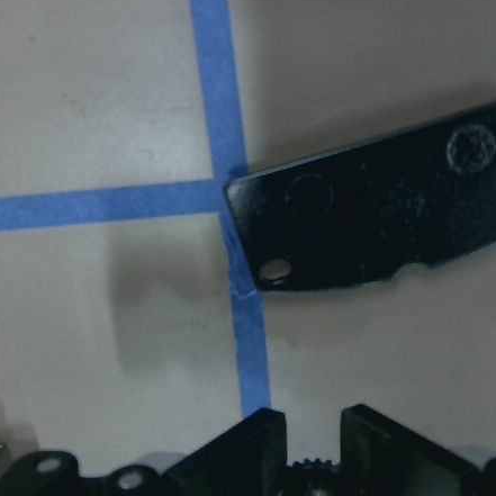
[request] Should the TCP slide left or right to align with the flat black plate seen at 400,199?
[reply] right
